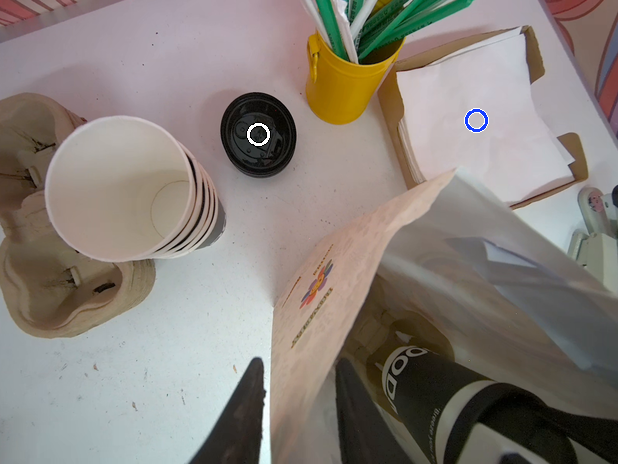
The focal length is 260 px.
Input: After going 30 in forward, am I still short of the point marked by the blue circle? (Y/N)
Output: N
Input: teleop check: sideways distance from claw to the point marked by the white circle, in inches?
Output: 2.0 to the left
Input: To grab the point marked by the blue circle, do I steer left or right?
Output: right
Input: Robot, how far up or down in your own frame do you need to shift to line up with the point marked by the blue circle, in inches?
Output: 2.1 up
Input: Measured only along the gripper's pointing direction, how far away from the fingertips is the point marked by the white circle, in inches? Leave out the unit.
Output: 11.1
